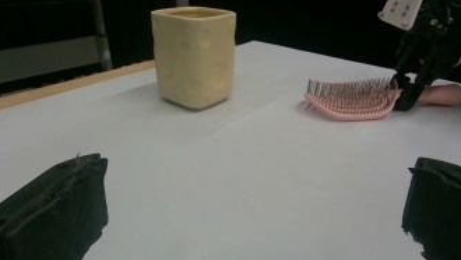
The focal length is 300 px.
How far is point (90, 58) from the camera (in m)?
1.771
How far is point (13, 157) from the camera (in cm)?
28.8
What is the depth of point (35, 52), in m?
1.558
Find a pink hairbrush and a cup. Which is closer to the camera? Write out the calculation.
Pink hairbrush: pixel (352, 101), depth ≈ 39.9 cm
Cup: pixel (192, 28), depth ≈ 32.7 cm
Depths: 32.7 < 39.9
Closer: cup
